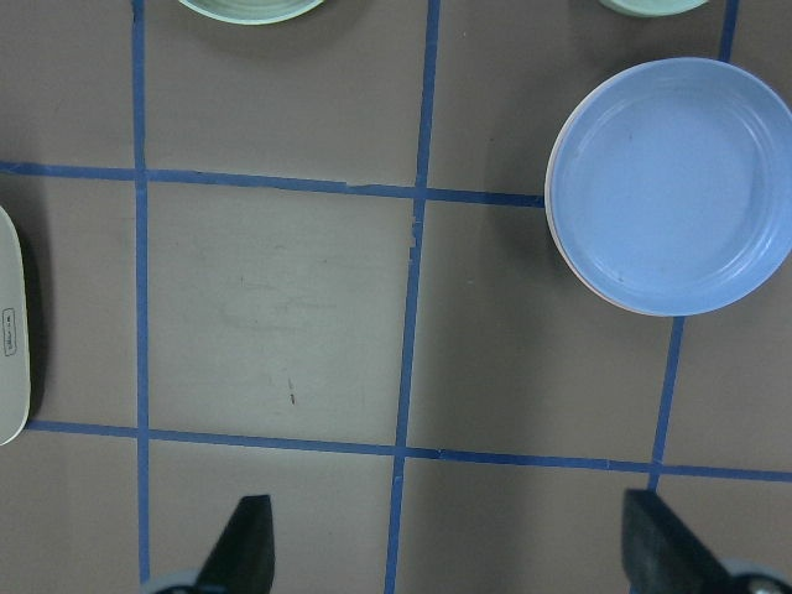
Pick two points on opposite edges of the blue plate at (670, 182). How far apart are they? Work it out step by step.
Physical size ≈ 20.4 cm
Opposite edges: (668, 60), (668, 314)
Size in pixels = 314 − 60 = 254 px
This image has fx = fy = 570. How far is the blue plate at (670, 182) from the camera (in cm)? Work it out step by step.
Distance = focal length × physical size / size in pixels = 570 × 20.4 / 254 = 45.8 cm
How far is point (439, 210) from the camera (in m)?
0.50
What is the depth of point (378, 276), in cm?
51.5
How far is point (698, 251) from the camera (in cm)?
49.2
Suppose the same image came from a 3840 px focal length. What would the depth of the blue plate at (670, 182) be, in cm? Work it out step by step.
Distance = focal length × physical size / size in pixels = 3840 × 20.4 / 254 = 308.4 cm
